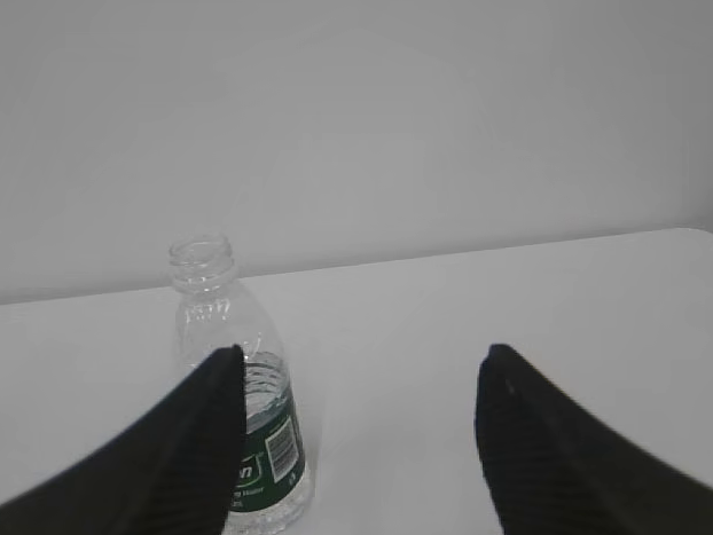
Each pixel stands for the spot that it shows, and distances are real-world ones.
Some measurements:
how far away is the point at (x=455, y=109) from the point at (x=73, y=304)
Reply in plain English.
Estimated: 17.8 inches.

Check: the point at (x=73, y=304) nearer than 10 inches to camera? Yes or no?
no

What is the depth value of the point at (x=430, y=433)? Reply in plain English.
The camera is 15.1 inches from the point at (x=430, y=433).

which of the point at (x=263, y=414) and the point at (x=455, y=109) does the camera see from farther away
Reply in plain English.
The point at (x=455, y=109) is the more distant one.

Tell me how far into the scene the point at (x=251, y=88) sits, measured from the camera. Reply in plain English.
I'd estimate 21.3 inches.

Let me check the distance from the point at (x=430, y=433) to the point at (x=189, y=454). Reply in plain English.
That's roughly 12.4 inches.

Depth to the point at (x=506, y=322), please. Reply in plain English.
That's 19.1 inches.

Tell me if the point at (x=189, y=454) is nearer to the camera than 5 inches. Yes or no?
yes

